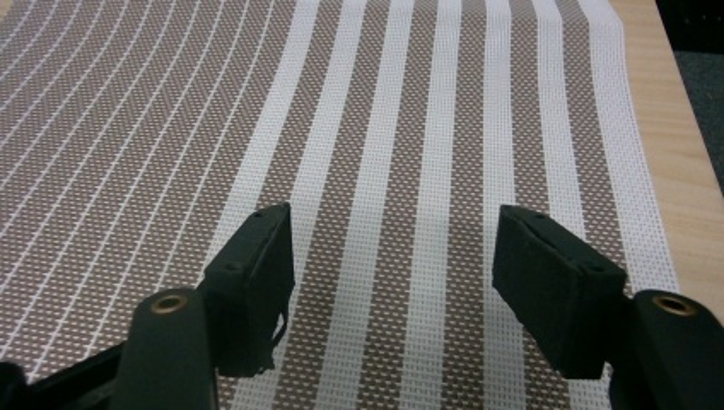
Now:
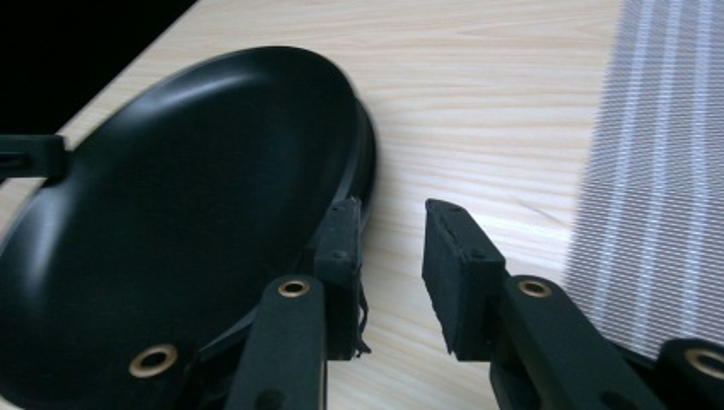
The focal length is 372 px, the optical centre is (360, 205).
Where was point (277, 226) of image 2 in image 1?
out of view
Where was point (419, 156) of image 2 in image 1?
out of view
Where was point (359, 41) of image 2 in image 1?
out of view
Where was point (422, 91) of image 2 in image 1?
out of view
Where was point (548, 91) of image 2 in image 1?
out of view
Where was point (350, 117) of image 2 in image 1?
out of view
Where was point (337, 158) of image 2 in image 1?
out of view
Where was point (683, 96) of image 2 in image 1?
out of view
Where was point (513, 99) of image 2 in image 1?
out of view
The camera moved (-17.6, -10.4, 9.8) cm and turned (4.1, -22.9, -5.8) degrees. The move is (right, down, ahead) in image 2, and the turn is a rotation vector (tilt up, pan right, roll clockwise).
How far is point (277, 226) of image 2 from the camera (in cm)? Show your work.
Same point in image 1: out of view, so can't triangulate
Depth by eye ≈ 18.7 cm
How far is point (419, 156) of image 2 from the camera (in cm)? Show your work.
Same point in image 1: out of view, so can't triangulate
Depth by eye ≈ 20.7 cm
